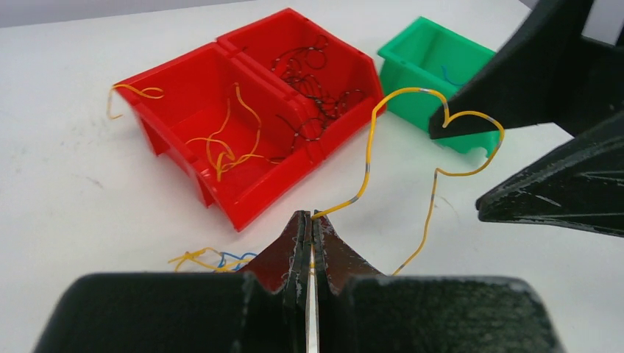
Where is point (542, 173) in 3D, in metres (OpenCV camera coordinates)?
(0.088, -0.002, 0.122)

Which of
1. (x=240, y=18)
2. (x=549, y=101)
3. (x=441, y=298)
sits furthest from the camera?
(x=240, y=18)

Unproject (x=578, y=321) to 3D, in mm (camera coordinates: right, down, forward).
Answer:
(256, 138, 308)

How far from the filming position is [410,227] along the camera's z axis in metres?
0.34

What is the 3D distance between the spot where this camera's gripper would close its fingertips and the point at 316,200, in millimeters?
201

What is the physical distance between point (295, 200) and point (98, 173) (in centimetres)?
21.1

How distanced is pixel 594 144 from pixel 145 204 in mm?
347

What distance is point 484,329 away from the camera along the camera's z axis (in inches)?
1.18

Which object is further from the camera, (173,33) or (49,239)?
(173,33)

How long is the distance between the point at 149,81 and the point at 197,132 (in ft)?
0.26

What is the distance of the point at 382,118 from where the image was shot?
43.5 cm

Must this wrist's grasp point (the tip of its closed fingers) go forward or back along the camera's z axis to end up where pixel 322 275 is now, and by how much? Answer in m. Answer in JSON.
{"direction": "back", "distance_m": 0.075}

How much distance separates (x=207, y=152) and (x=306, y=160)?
4.70 inches

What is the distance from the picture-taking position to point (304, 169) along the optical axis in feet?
1.09

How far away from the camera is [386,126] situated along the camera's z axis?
42.7cm

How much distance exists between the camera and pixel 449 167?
1.310 feet

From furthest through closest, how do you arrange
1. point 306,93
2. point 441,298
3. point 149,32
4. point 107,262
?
point 149,32, point 306,93, point 107,262, point 441,298

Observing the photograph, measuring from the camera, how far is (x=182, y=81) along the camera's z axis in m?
0.34

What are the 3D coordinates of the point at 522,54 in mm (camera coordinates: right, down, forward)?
(114, -70, 174)

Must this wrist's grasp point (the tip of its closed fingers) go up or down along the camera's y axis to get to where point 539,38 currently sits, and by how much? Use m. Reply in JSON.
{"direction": "up", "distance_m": 0.095}

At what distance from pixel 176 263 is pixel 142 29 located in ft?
1.25

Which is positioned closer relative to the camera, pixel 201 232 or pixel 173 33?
pixel 201 232

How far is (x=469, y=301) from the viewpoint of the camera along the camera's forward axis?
0.104ft

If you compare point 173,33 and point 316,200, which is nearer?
point 316,200

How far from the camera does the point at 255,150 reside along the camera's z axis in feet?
1.22

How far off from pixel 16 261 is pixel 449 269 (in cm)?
40.3

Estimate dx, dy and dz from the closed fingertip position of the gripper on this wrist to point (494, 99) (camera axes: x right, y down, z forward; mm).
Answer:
(108, -67, 41)
